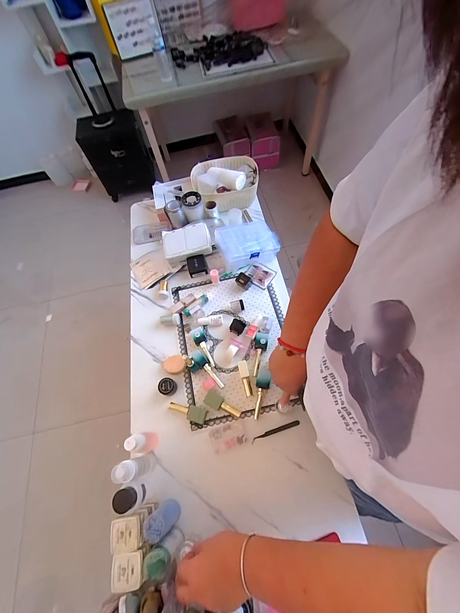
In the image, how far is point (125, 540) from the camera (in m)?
0.423

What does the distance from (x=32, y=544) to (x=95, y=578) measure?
0.329 metres

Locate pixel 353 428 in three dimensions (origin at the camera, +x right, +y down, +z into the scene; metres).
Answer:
(0.155, 0.154, 0.326)

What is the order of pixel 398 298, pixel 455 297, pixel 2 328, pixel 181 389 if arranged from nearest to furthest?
1. pixel 455 297
2. pixel 398 298
3. pixel 181 389
4. pixel 2 328

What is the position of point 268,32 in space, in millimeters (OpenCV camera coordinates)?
(196, -1401, 1313)

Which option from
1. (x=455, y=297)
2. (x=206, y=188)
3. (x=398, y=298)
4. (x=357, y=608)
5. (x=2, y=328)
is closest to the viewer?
(x=455, y=297)

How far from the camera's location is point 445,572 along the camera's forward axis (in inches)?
9.39

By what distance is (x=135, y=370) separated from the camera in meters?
0.664

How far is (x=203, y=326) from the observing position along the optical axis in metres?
0.683

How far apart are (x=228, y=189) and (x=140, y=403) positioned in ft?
2.181

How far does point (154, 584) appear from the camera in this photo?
1.361 ft

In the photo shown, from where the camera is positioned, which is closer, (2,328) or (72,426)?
(72,426)

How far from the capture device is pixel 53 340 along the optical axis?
153.6cm

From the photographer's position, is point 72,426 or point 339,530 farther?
point 72,426

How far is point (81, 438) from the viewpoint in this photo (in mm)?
1312

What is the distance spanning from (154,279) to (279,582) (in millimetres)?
670

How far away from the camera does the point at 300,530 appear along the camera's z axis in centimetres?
49.7

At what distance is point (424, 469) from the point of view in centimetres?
19.1

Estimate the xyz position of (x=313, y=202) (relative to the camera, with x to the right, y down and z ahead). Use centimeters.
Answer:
(58.5, -73.0, 179.9)

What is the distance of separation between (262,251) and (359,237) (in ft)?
1.209

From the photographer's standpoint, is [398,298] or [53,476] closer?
[398,298]

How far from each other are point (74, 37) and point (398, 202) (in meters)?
2.291

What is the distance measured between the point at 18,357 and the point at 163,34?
1959 mm
